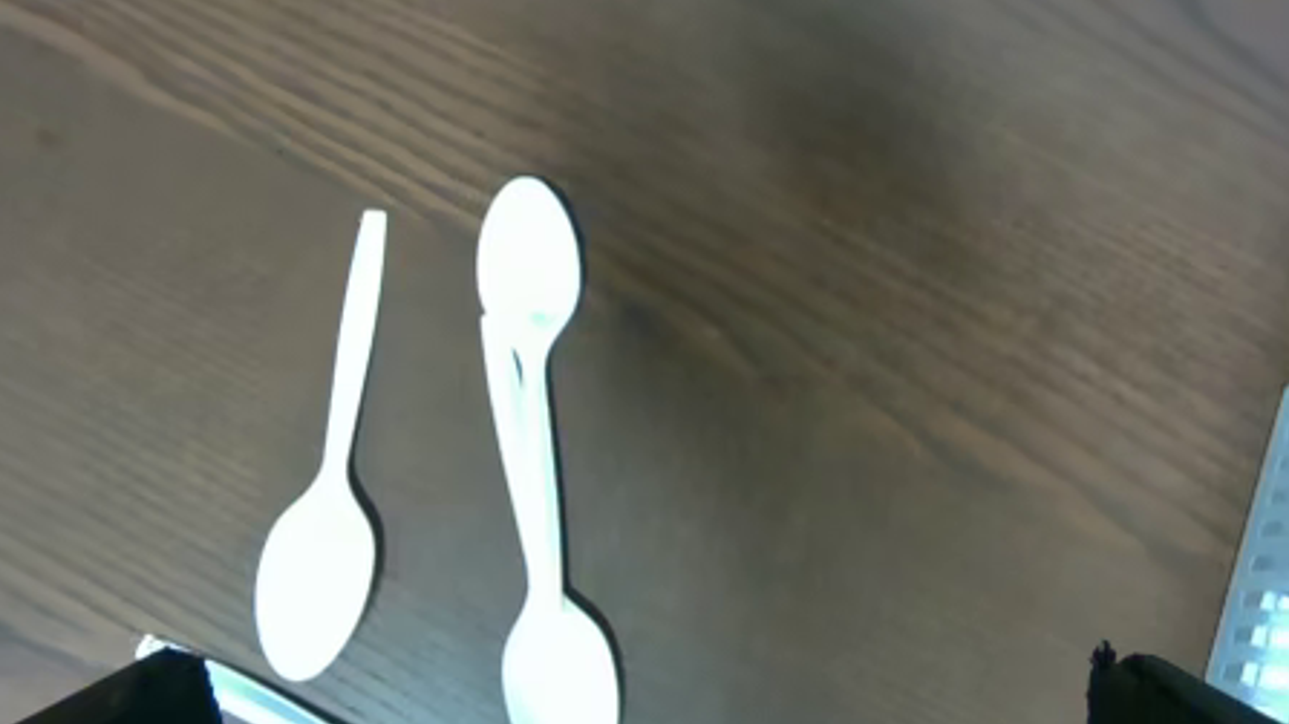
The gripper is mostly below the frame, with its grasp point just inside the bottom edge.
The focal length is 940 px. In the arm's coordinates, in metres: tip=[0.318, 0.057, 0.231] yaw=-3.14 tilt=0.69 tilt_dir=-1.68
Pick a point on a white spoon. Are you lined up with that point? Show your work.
White spoon: at (312, 584)
Where the gripper would land if lowered straight down: (573, 626)
Offset right in the picture ≈ -0.090 m
Offset up in the picture ≈ 0.013 m
Picture right, in the arm's axes = (cos(yaw), sin(yaw)) = (cos(-3.14), sin(-3.14)) = (-1.000, -0.002)
Picture up, in the arm's axes = (-sin(yaw), cos(yaw)) = (0.002, -1.000)
Move = offset right × picture right + offset up × picture up = -0.090 × (-1.000, -0.002) + 0.013 × (0.002, -1.000) = (0.090, -0.013) m
Target = tip + move = (0.318, 0.057) + (0.090, -0.013) = (0.408, 0.044) m
Length of the move = √(0.090² + (-0.013)²) = 0.091 m
Lined up (within 0.02 m)? 0.091 ≥ 0.02, so no
